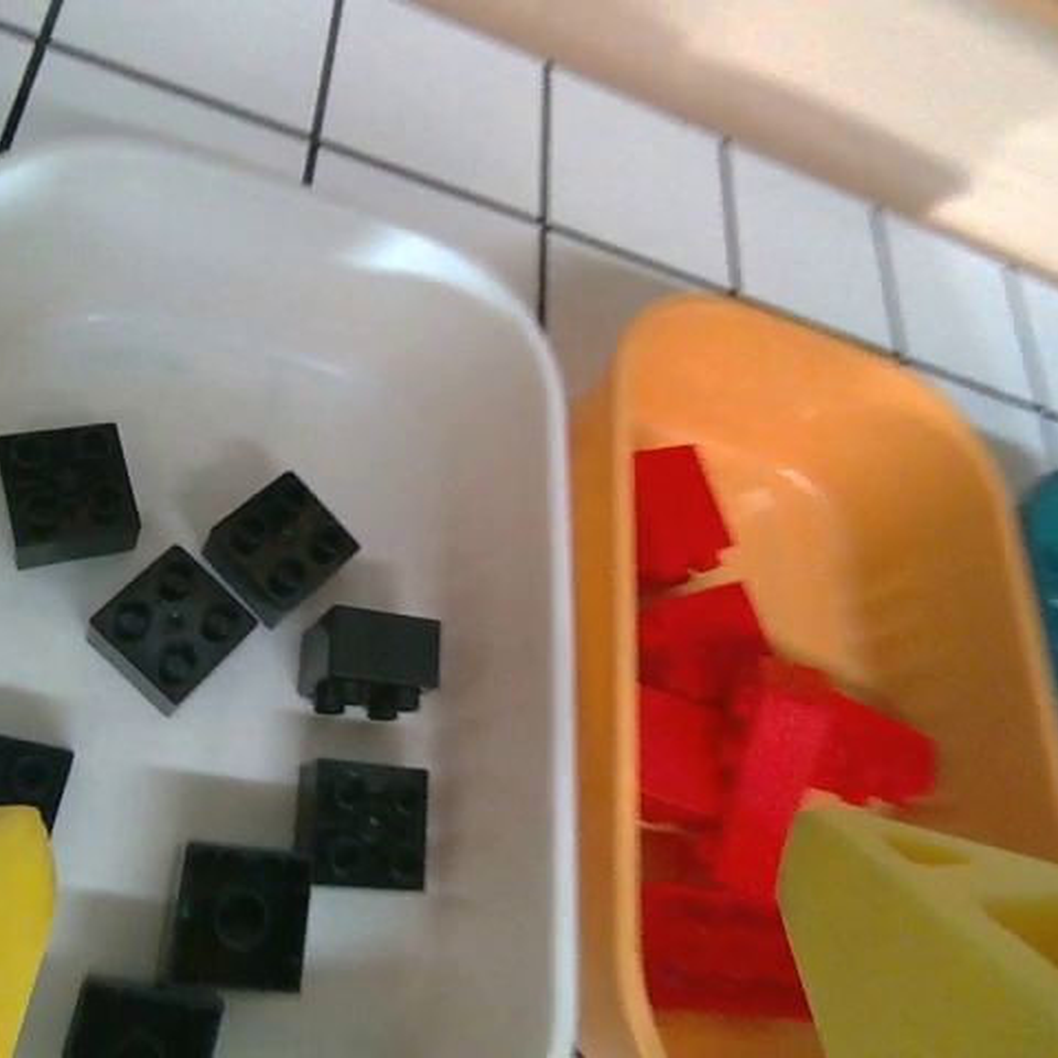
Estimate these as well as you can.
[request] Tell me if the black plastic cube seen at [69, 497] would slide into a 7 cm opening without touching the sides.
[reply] yes
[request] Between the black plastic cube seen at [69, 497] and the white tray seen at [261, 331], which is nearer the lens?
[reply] black plastic cube
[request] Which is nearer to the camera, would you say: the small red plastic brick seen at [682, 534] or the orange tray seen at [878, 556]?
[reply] small red plastic brick
